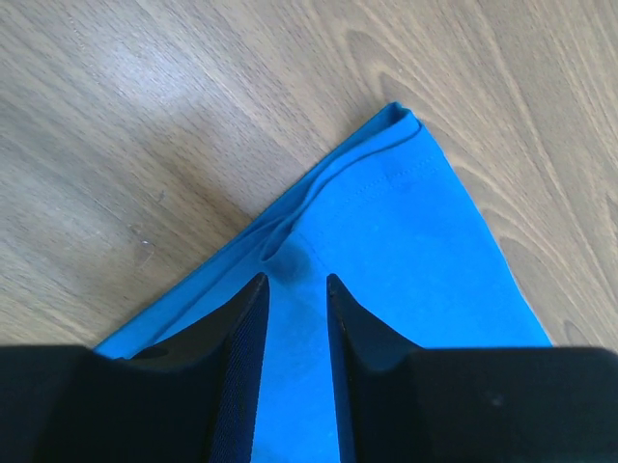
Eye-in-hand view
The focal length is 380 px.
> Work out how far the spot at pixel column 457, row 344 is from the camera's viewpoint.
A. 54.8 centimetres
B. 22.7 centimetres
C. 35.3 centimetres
B
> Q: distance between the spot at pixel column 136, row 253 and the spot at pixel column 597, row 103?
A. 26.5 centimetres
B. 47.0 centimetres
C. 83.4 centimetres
A
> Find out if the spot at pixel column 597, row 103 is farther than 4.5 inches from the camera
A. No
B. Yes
B
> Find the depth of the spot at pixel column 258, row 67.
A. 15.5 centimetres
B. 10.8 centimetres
A
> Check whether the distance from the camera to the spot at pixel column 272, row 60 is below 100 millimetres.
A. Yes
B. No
B
